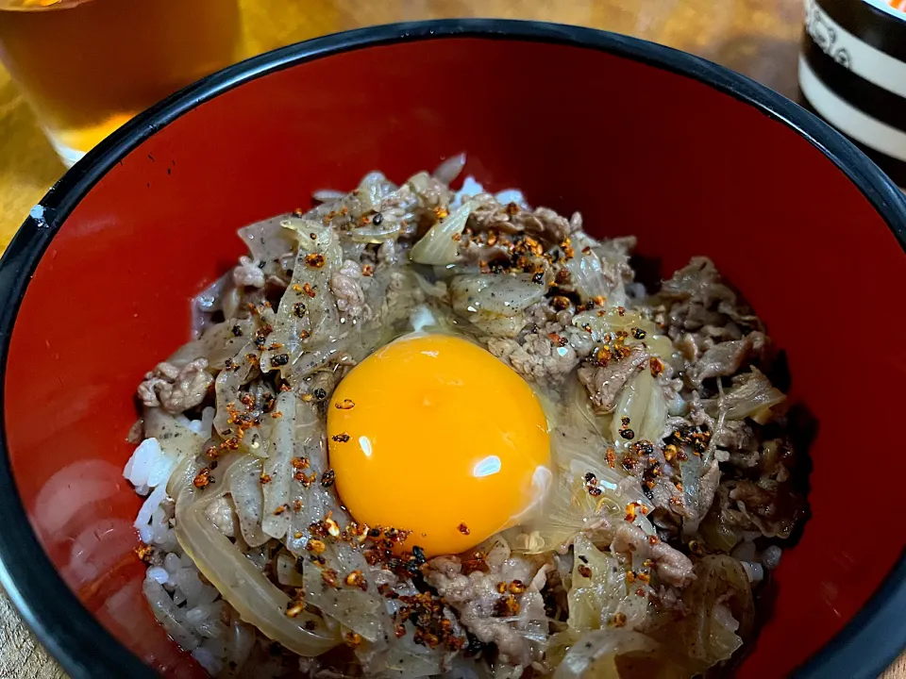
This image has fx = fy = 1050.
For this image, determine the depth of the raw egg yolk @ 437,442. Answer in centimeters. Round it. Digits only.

18

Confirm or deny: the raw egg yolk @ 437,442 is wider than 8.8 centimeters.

no

